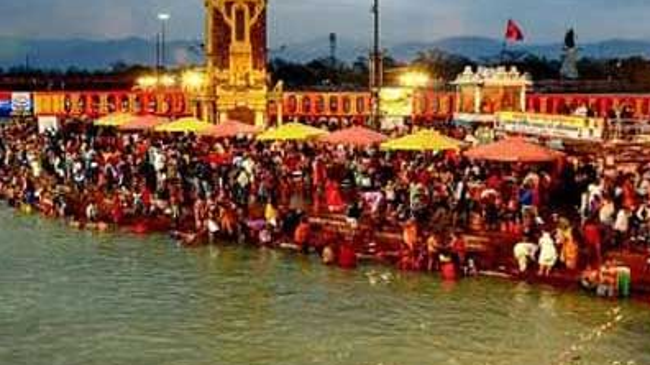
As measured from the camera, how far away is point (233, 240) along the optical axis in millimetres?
24382

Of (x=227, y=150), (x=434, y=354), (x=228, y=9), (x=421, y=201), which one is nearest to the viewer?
(x=434, y=354)

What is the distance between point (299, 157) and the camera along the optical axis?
31838 millimetres

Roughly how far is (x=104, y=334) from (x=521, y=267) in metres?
8.33

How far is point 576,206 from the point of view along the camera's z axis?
2486 cm

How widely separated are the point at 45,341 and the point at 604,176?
45.9 feet

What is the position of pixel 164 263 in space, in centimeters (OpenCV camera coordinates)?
(-361, 183, 2198)

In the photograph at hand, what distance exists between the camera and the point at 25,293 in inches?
757

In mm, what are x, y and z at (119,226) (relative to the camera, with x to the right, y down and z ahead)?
(-5675, 1195, 26781)

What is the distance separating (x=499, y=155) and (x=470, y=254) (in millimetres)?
3169

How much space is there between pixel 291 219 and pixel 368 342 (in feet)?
27.7

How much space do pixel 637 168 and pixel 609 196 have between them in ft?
14.9

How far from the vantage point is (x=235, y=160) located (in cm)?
2960

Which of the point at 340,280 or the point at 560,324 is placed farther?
the point at 340,280

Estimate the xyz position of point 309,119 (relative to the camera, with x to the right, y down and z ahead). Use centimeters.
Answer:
(-85, -342, 5263)

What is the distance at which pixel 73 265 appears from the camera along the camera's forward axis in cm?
2195

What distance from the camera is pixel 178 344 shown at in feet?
51.0

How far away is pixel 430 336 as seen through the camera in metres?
15.9

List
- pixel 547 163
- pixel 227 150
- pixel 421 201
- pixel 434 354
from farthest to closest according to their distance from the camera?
1. pixel 227 150
2. pixel 547 163
3. pixel 421 201
4. pixel 434 354

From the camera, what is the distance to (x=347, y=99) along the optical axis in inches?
2386

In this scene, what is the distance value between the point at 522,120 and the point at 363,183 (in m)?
5.78

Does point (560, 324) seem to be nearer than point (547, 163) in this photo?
Yes

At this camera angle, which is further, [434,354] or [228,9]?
[228,9]
